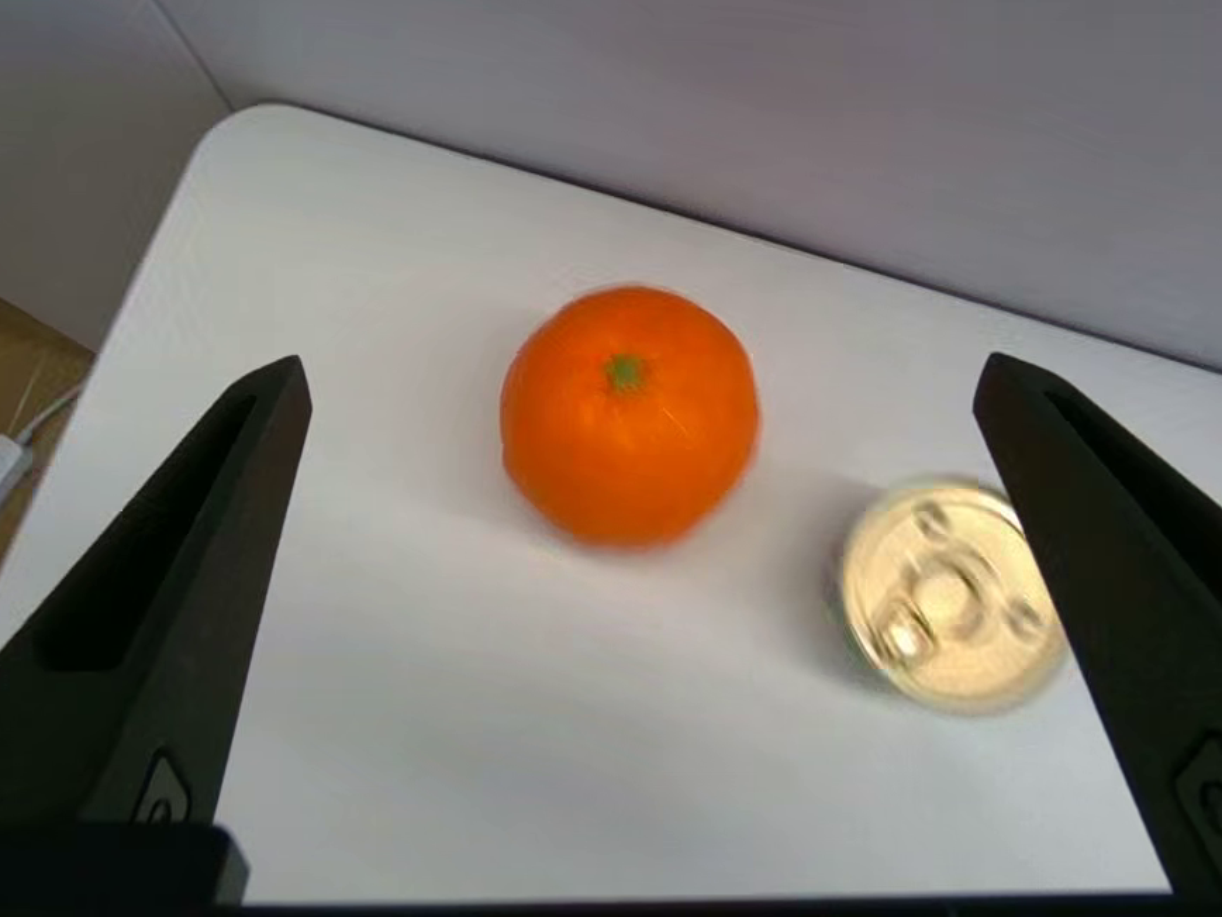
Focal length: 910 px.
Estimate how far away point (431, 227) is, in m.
0.327
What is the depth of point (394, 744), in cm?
28.5
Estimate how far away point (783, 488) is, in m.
0.305
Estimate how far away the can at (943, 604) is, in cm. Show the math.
Real span ≈ 6.6 cm
Opposite edges: (898, 489), (986, 710)
Span in pixels = √((986 − 898)² + (710 − 489)²) = 238 px
Distance from the camera = focal length × real span / span in pixels = 910 × 6.6 / 238 = 25.2 cm
